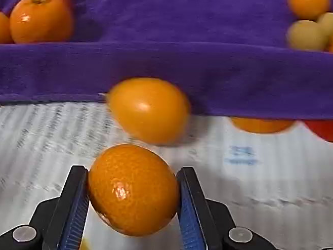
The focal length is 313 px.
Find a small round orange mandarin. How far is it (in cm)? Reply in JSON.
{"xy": [133, 190], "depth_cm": 9.8}
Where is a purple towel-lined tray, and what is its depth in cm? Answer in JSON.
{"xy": [177, 61], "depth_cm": 15.5}
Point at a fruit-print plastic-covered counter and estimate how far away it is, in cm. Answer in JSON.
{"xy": [304, 208], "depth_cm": 12.6}
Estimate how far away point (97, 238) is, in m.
0.129
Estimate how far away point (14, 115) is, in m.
0.184
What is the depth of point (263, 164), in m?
0.146
